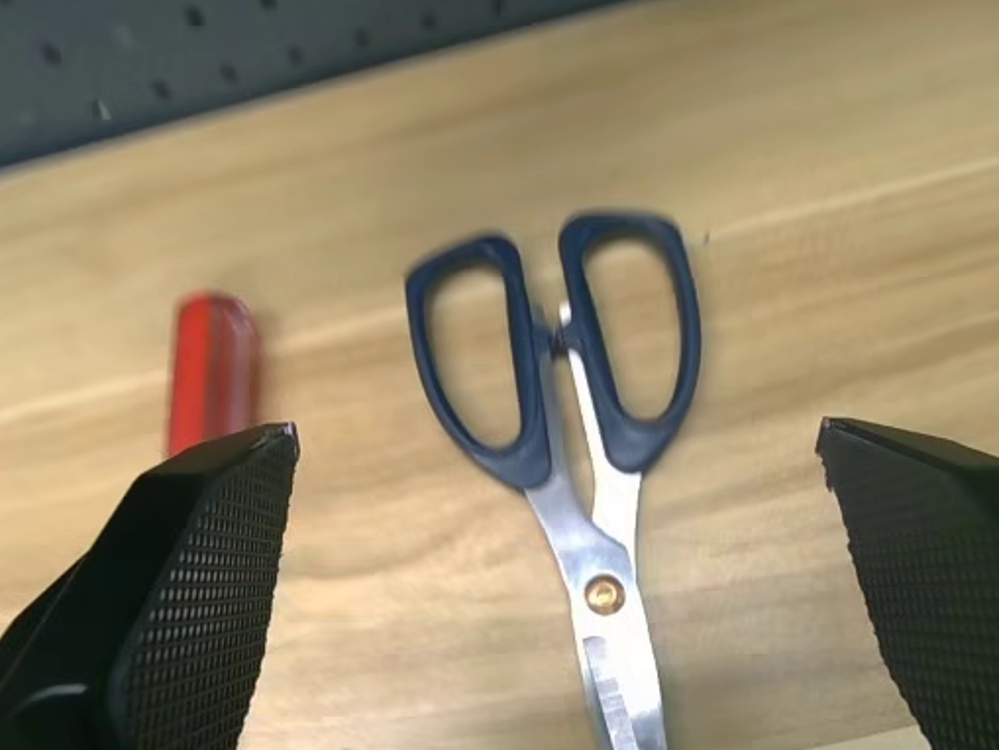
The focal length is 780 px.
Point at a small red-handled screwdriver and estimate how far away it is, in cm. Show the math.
Pixel: (210, 366)
Endpoints: (172, 372), (262, 378)
Apparent size = sqrt((262 - 172)^2 + (378 - 372)^2) = 90 px
Actual size: about 2.6 cm
Distance from the camera = focal length * actual size / apparent size = 780 * 2.6 / 90 = 22.5 cm
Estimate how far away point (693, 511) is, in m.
0.200
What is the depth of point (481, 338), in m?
0.227
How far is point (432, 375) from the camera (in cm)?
21.8
